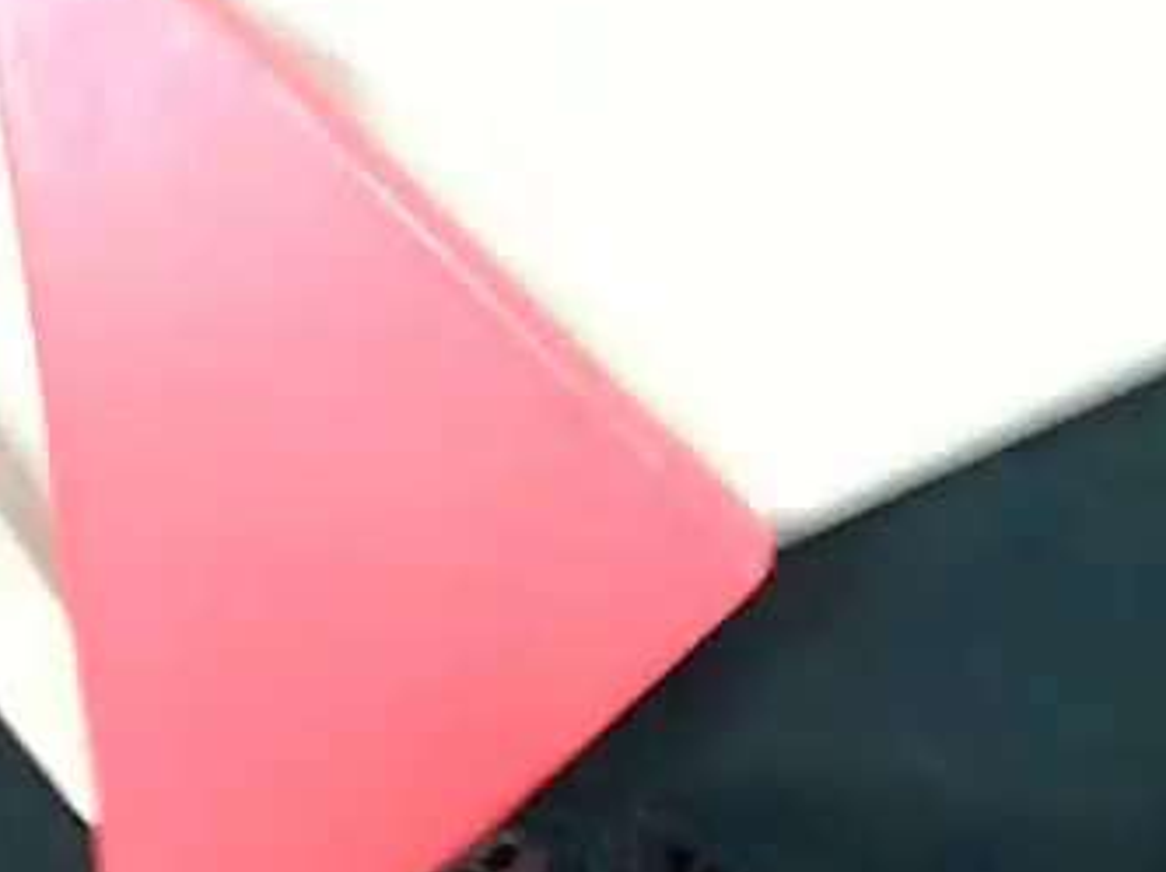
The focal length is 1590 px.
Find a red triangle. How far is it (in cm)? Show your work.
Location: (302, 537)
Opposite edges: (51, 473), (632, 402)
Size in the image = √((632 − 51)² + (473 − 402)²) = 585 px
Physical size ≈ 4.4 cm
Distance from the camera = focal length × physical size ÷ size in the image = 1590 × 4.4 ÷ 585 = 12.0 cm
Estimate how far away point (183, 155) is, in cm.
11.1
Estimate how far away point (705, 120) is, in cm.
11.6
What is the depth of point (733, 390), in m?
0.125
